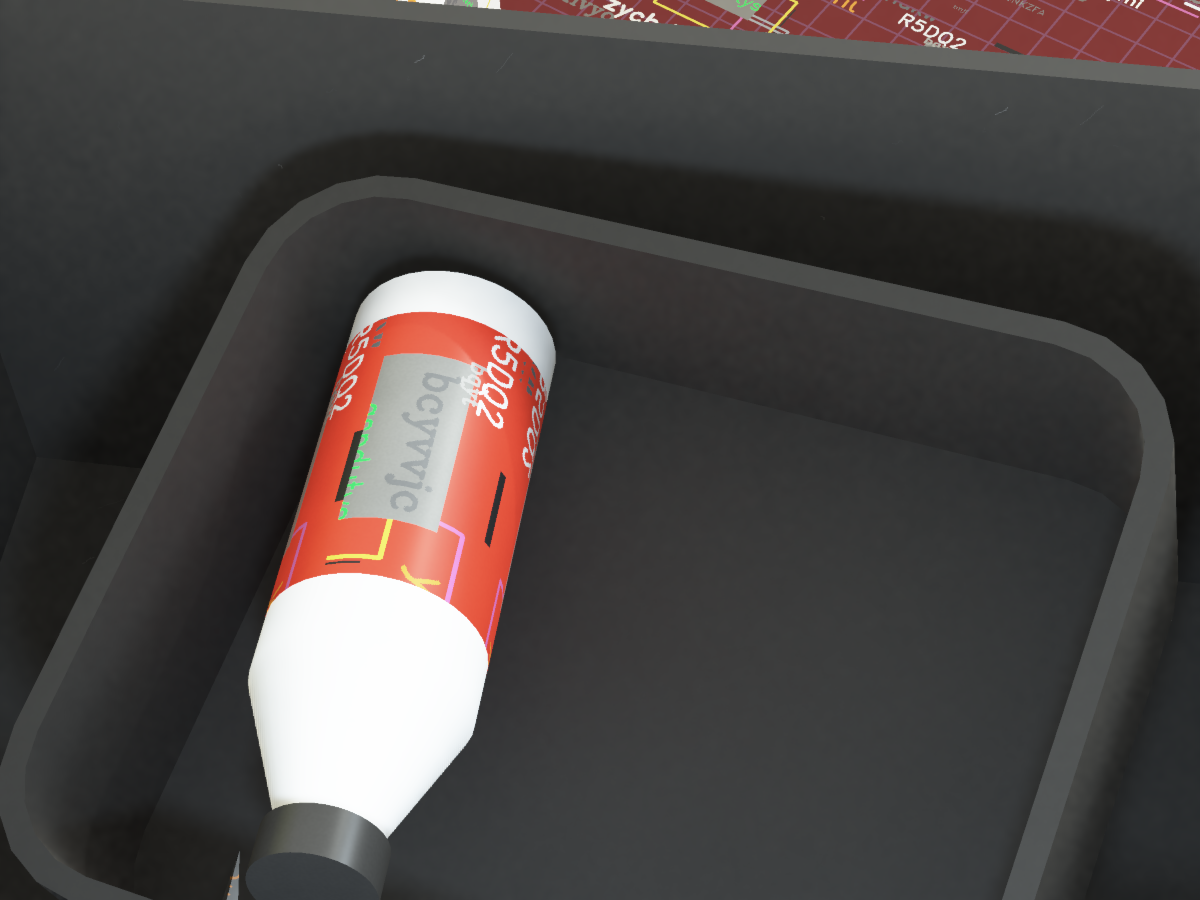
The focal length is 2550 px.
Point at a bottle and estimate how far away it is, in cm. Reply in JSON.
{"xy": [393, 576], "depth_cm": 58.5}
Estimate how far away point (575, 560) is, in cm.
66.4
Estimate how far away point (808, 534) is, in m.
0.653
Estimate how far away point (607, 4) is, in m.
2.274
